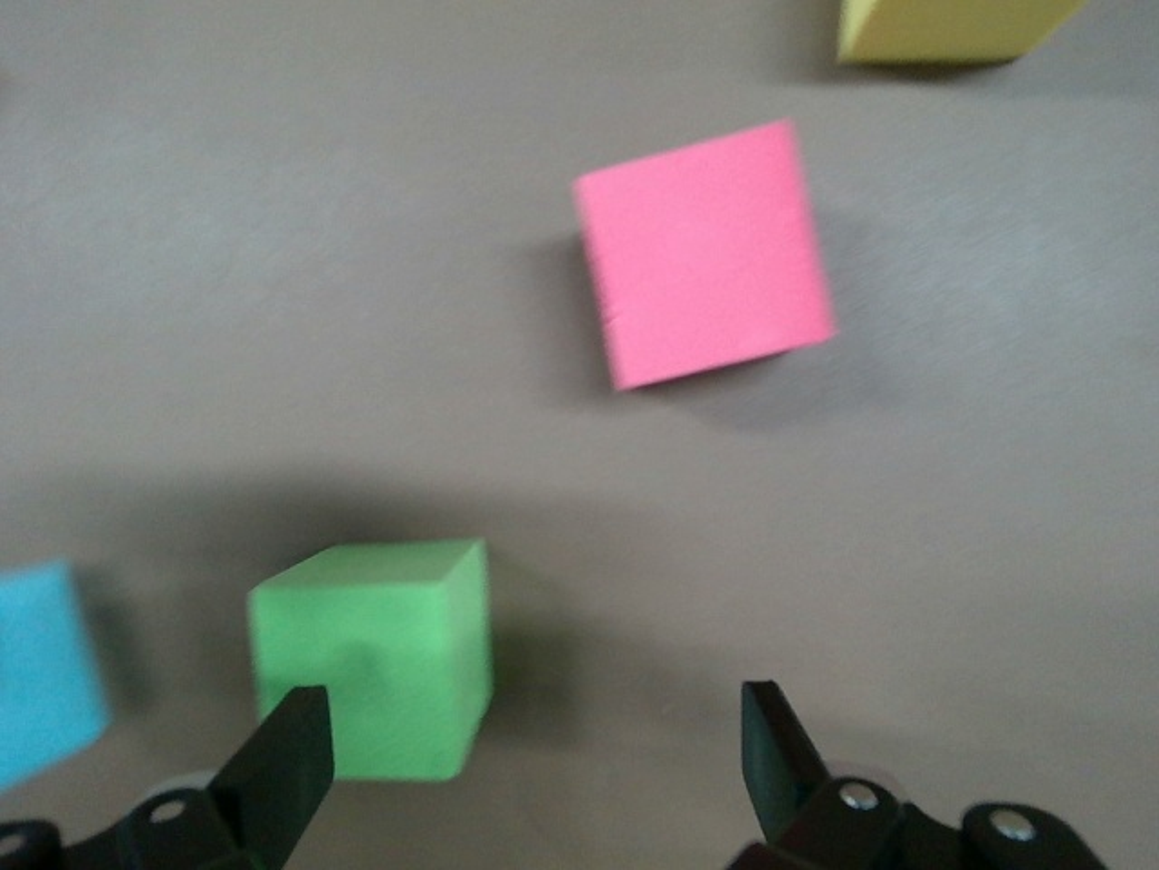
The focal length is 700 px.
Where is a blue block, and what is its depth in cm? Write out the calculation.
Pixel: (55, 715)
Edges: (54, 562), (54, 762)
Apparent span = 762 - 562 = 200 px
Real span ≈ 7.6 cm
Distance from the camera = focal length * real span / apparent span = 700 * 7.6 / 200 = 26.6 cm
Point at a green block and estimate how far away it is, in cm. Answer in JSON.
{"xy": [381, 624], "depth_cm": 20.0}
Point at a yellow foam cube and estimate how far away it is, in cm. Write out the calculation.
Pixel: (882, 31)
Edges: (841, 31), (1053, 31)
Apparent span = 1053 - 841 = 212 px
Real span ≈ 6.2 cm
Distance from the camera = focal length * real span / apparent span = 700 * 6.2 / 212 = 20.5 cm
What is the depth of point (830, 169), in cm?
24.0
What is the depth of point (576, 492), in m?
0.256
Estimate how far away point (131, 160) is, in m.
0.270
